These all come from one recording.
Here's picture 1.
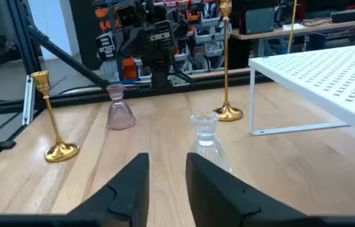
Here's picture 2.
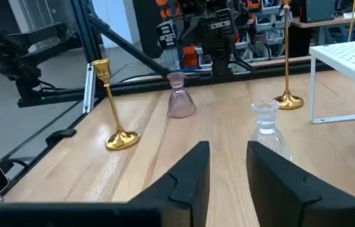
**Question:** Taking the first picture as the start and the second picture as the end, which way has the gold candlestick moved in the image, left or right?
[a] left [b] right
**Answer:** b

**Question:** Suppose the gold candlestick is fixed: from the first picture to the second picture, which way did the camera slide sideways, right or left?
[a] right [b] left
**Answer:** b

